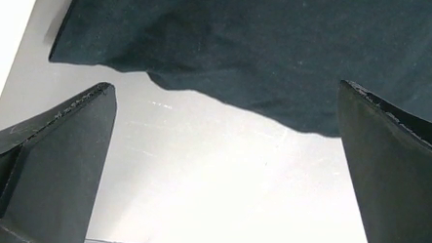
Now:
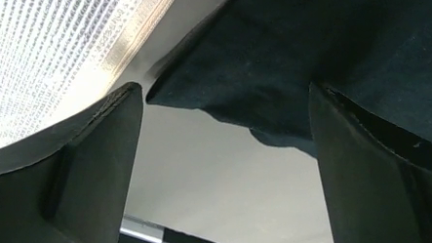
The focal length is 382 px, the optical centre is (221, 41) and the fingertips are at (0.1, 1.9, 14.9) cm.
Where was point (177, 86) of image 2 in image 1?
[74, 33]
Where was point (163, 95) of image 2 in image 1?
[63, 46]
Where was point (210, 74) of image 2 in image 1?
[99, 13]
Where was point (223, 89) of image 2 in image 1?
[114, 29]
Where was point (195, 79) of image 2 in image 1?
[88, 22]
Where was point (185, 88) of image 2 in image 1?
[81, 33]
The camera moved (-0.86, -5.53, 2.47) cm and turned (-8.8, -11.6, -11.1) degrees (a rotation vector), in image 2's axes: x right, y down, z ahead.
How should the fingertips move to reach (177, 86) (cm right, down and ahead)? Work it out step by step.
Match in image 1: (74, 33)
Lens distortion: small
Corrected for the turn = (74, 33) rotated by (8.8, 11.6, 11.1) degrees = (165, -44)
Disparity in y = -44 - 86 = -130 px
Pixels from centre = -44 - 41 = -85 px
Depth = (focal length · move down - pixels from centre · move ahead) / disparity = (382 · (-5.53) - (-85) · 2.47) / (-130) = (-2112.46 - (-209.95)) / (-130) = -1902.51 / (-130) = 14.6 cm
Right of the camera = (x - centre x) · depth / focal length = (177 - 221) · 14.6 / 382 = -1.7 cm
Down from the camera = (y - centre y) · depth / focal length = (86 - 41) · 14.6 / 382 = 1.7 cm
Offset = (right, down, depth) - fingertips = (-1.7, 1.7, 14.6) - (0.1, 1.9, 14.9) = (-1.8, -0.2, -0.3) cm
Between the fingers? yes
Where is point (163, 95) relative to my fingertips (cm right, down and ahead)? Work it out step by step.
Match in image 1: (63, 46)
Lens distortion: small
Corrected for the turn = (63, 46) rotated by (8.8, 11.6, 11.1) degrees = (153, -33)
Disparity in y = -33 - 95 = -128 px
Pixels from centre = -33 - 41 = -74 px
Depth = (focal length · move down - pixels from centre · move ahead) / disparity = (382 · (-5.53) - (-74) · 2.47) / (-128) = (-2112.46 - (-182.78)) / (-128) = -1929.68 / (-128) = 15.1 cm
Right of the camera = (x - centre x) · depth / focal length = (163 - 221) · 15.1 / 382 = -2.3 cm
Down from the camera = (y - centre y) · depth / focal length = (95 - 41) · 15.1 / 382 = 2.1 cm
Offset = (right, down, depth) - fingertips = (-2.3, 2.1, 15.1) - (0.1, 1.9, 14.9) = (-2.4, 0.2, 0.2) cm
Between the fingers? maybe
